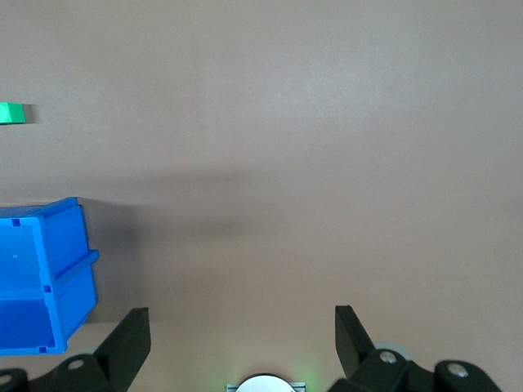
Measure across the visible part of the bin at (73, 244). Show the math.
Real size ~ 26.2 cm
Edges: (49, 204), (49, 354)
Size in the image = 354 - 204 = 150 px
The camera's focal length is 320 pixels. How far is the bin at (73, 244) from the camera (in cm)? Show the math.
Depth = focal length * real size / size in the image = 320 * 26.2 / 150 = 55.9 cm
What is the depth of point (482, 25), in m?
0.55
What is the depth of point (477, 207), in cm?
62.1
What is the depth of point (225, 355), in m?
0.71
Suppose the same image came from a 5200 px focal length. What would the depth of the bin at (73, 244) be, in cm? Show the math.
Depth = focal length * real size / size in the image = 5200 * 26.2 / 150 = 908.3 cm
